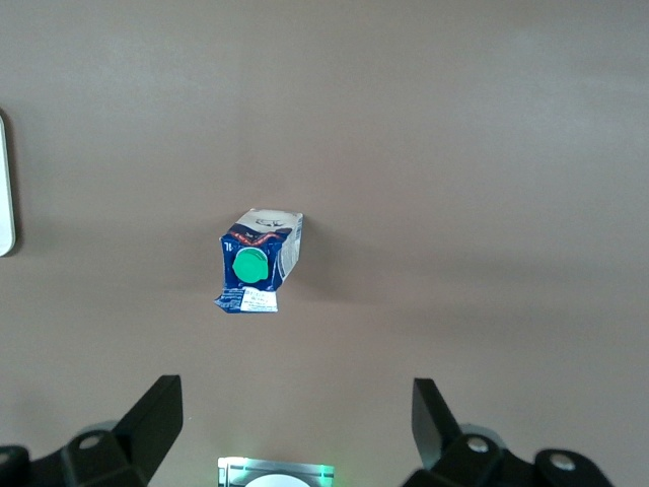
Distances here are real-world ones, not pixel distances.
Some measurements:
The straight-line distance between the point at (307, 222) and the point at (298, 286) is 98 mm.
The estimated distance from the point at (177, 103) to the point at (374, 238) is 328 mm.
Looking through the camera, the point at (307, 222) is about 564 mm away.
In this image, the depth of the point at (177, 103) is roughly 528 mm.
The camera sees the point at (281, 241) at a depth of 398 mm.
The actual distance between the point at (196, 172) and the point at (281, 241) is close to 226 mm.
